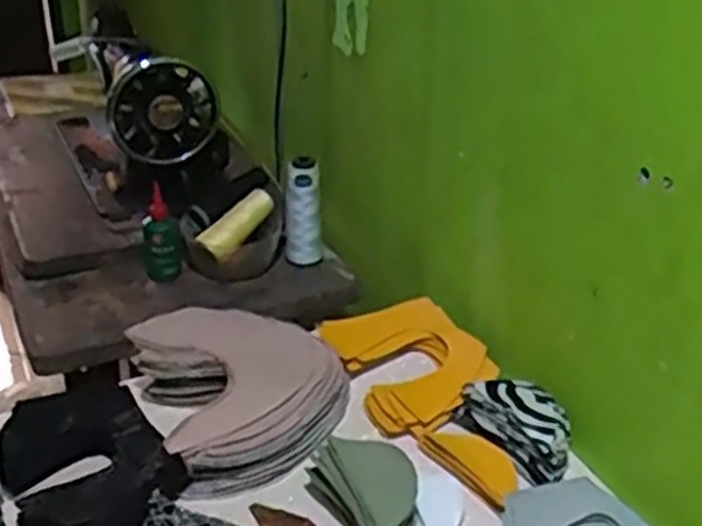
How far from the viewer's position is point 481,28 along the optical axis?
0.810 m

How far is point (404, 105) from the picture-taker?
0.999 metres

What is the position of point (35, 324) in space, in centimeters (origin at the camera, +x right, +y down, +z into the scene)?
(-36.4, 7.1, 103.0)

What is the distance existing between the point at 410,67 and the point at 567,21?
0.292m

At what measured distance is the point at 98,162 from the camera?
1.319 m

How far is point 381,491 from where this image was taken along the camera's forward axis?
27.10 inches

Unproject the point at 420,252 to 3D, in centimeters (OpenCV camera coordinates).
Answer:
(7.9, -1.2, 99.0)

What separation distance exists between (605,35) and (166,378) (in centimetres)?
50.6

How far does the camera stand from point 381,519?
0.678 metres

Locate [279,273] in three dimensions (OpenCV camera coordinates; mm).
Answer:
(-88, 13, 1088)

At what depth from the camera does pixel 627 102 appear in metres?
0.655

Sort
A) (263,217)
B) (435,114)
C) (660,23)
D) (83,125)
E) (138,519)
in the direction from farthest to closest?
1. (83,125)
2. (263,217)
3. (435,114)
4. (138,519)
5. (660,23)

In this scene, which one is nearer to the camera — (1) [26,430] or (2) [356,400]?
(1) [26,430]

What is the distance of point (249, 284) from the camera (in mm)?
1072

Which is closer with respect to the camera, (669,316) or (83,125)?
(669,316)

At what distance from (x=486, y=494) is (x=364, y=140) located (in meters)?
0.517

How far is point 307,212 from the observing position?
1075 mm

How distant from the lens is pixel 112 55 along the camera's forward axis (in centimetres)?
122.5

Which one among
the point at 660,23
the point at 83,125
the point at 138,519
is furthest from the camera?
the point at 83,125

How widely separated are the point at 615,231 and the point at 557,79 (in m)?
0.138

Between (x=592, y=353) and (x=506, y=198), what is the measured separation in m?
0.169

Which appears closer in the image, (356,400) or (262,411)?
(262,411)

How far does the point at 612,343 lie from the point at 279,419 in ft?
0.972
